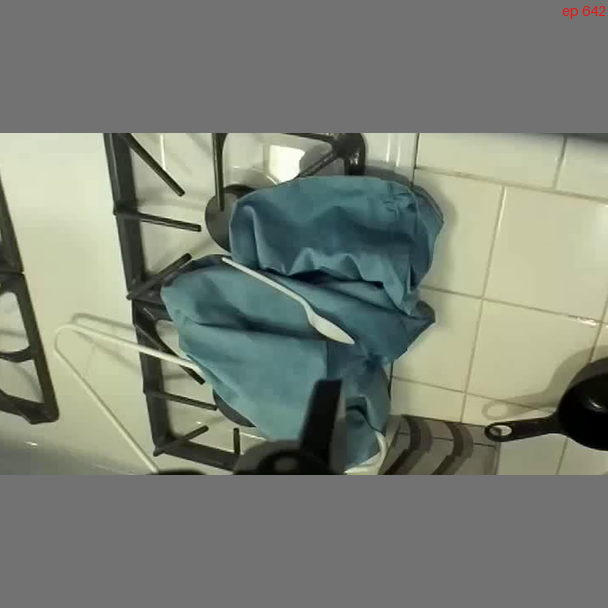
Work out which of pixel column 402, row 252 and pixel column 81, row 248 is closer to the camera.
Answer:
pixel column 402, row 252
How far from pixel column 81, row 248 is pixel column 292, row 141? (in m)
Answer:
0.299
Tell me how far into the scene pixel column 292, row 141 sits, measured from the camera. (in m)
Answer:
0.572
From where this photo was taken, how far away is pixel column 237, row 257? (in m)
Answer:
0.579
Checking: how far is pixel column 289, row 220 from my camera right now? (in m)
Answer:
0.566
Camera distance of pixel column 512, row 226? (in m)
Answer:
0.529
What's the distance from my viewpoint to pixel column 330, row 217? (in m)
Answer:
0.555
